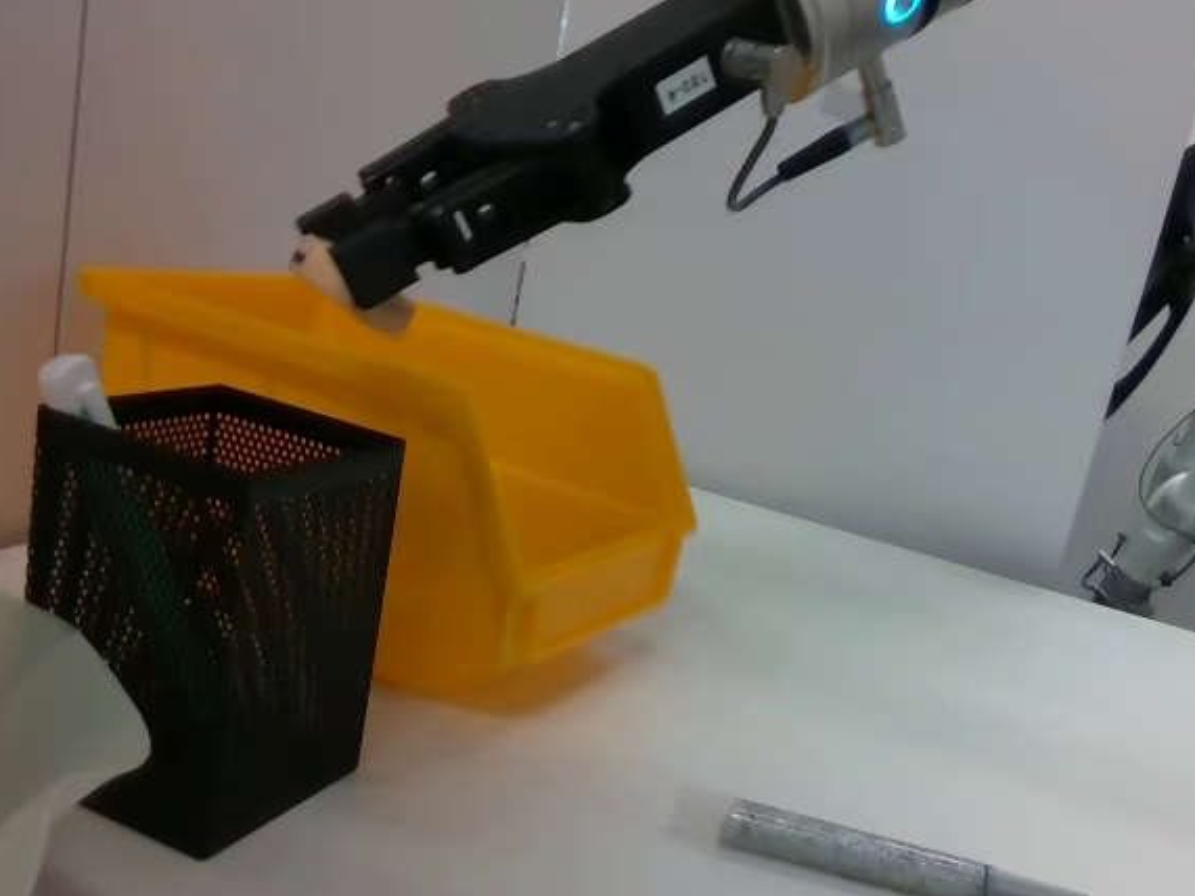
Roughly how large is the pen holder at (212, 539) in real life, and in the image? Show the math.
Real size ≈ 13.8 cm
Opposite edges: (163, 839), (227, 388)
Apparent size = √((227 - 163)² + (839 - 388)²) = 456 px
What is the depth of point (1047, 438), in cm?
81.2
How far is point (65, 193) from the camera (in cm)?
51.8
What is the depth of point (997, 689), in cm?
60.1
